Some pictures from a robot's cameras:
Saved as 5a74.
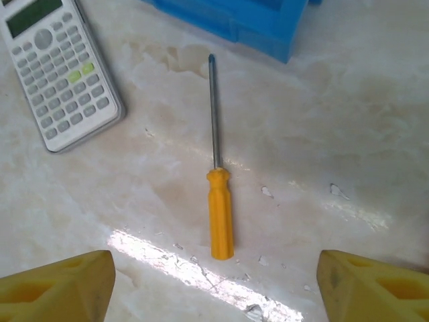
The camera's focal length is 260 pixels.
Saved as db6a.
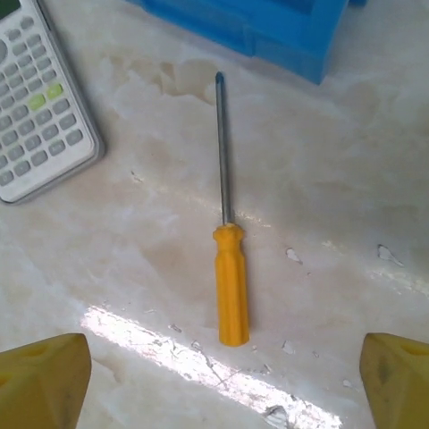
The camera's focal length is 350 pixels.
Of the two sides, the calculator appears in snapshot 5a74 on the left.
